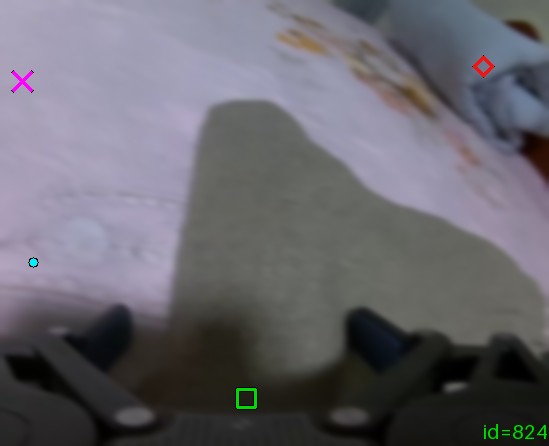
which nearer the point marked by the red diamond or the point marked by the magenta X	point marked by the magenta X
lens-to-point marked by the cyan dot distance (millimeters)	121
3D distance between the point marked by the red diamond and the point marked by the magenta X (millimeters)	894
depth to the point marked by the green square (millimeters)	125
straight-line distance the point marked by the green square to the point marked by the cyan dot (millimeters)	98
